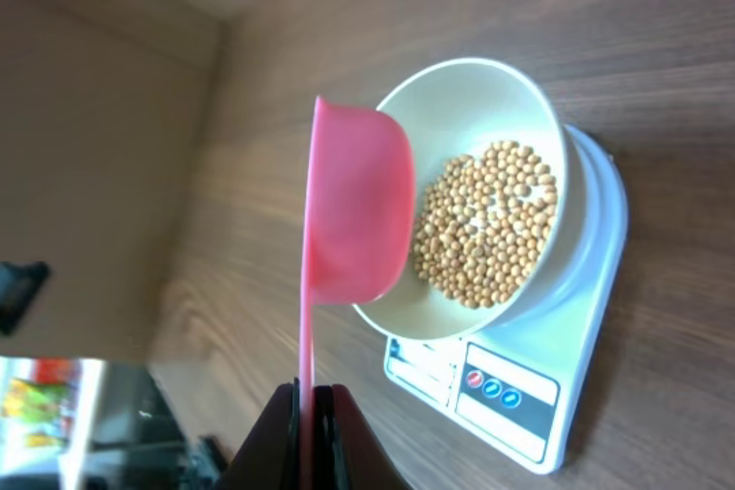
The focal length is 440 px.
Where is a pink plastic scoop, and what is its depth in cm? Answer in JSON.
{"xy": [362, 170], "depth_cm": 13.6}
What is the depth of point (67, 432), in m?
2.091
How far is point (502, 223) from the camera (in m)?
0.275
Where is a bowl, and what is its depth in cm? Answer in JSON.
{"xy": [468, 104], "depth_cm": 27.7}
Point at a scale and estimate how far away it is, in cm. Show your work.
Pixel: (498, 379)
Edge pixels: (460, 423), (620, 182)
Size in pixels = √((620 − 460)² + (423 − 182)²) = 289 px
True size ≈ 18.8 cm
Depth = focal length × true size / size in pixels = 440 × 18.8 / 289 = 28.6 cm
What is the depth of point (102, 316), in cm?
94.3
